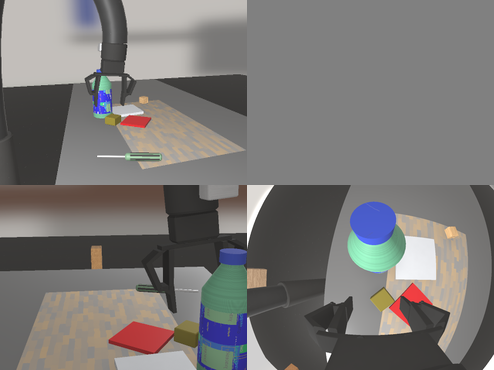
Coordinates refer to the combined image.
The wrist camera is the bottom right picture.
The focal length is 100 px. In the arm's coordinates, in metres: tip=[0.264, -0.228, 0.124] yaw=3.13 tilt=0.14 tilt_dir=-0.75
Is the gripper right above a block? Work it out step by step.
Block: pixel (382, 299)
Where the gripper would land: (377, 298)
Offset right in the image ≈ 0.010 m
Offset up in the image ≈ -0.002 m
Image right, in the arm's axes = (cos(yaw), sin(yaw)) = (cos(3.13), sin(3.13)) = (-1.000, 0.012)
Image up, in the arm's axes = (-sin(yaw), cos(yaw)) = (-0.012, -1.000)
Move = offset right × image right + offset up × image up = 0.010 × (-1.000, 0.012) + (-0.002) × (-0.012, -1.000) = (-0.010, 0.002) m
Target = tip + move = (0.264, -0.228) + (-0.010, 0.002) = (0.254, -0.226) m
Length of the move = √((-0.010)² + 0.002²) = 0.010 m
Lined up (within 0.02 m)? 0.010 < 0.02, so yes
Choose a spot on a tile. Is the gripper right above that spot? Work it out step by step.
Tile: pixel (412, 296)
Where the gripper would land: (377, 298)
Offset right in the image ≈ 0.077 m
Offset up in the image ≈ -0.001 m
Image right, in the arm's axes = (cos(yaw), sin(yaw)) = (cos(3.13), sin(3.13)) = (-1.000, 0.012)
Image up, in the arm's axes = (-sin(yaw), cos(yaw)) = (-0.012, -1.000)
Move = offset right × image right + offset up × image up = 0.077 × (-1.000, 0.012) + (-0.001) × (-0.012, -1.000) = (-0.077, 0.002) m
Target = tip + move = (0.264, -0.228) + (-0.077, 0.002) = (0.187, -0.226) m
Length of the move = √((-0.077)² + 0.002²) = 0.077 m
Lined up (within 0.02 m)? 0.077 ≥ 0.02, so no
